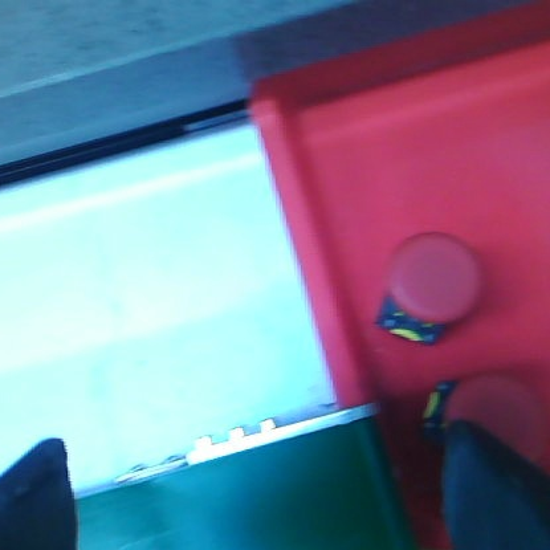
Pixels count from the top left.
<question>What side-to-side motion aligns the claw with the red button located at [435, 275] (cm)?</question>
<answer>7.1 centimetres right</answer>
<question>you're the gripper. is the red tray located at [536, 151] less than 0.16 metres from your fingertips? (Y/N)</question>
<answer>N</answer>
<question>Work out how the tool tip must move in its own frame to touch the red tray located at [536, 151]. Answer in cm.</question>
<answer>14.7 centimetres right, then 2.6 centimetres up, then 24.5 centimetres forward</answer>
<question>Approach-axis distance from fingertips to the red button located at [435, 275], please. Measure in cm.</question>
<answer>approx. 14.5 centimetres</answer>
